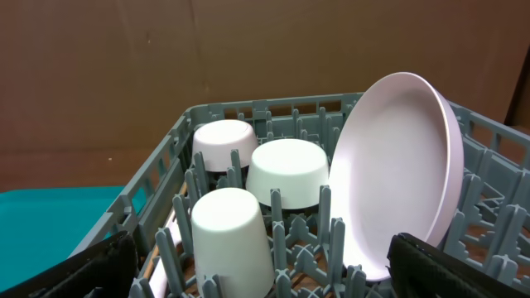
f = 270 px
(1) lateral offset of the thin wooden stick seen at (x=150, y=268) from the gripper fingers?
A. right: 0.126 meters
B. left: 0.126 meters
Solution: B
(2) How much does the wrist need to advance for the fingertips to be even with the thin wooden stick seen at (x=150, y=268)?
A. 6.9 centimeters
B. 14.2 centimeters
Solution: B
